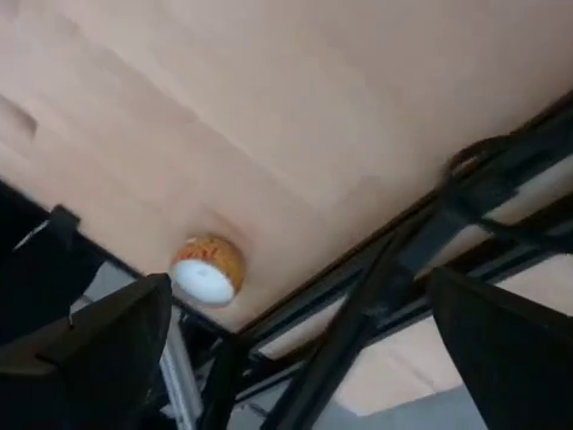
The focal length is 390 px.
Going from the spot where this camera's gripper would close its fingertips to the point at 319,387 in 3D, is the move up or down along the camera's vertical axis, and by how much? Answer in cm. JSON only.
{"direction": "down", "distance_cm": 8.9}

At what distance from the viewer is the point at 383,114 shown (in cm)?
23.0

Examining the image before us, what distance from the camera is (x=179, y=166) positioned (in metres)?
0.29

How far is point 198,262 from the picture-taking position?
0.30 m

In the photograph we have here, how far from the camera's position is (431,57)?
0.679ft

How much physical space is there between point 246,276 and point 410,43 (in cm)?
22.3

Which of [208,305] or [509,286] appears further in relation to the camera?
[208,305]

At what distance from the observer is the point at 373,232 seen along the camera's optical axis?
281 millimetres

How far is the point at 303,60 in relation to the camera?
0.22 meters

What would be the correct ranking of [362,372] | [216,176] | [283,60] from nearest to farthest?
[283,60], [216,176], [362,372]

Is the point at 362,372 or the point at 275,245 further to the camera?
the point at 362,372

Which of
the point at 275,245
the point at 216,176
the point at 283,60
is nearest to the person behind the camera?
the point at 283,60

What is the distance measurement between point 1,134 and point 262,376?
0.33 m

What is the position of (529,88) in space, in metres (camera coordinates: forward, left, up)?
(0.205, -0.125, 0.065)

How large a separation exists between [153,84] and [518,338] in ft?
0.82

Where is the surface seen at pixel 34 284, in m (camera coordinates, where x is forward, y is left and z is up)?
(0.416, 0.286, -0.079)

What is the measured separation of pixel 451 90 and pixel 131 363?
20.7cm

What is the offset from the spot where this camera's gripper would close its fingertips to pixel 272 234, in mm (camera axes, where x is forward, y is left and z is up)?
(197, 16, 4)

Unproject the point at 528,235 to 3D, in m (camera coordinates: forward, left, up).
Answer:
(0.224, -0.135, -0.012)

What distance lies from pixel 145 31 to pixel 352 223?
0.615 ft

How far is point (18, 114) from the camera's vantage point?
0.30m

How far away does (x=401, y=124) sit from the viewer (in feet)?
0.76

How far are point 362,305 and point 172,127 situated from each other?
17.7 centimetres

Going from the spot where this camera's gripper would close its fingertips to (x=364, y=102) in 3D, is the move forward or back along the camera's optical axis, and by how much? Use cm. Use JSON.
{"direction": "forward", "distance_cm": 11.9}

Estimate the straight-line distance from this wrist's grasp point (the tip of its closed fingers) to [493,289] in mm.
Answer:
47

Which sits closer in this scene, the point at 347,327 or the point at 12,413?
the point at 12,413

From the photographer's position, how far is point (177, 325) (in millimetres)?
376
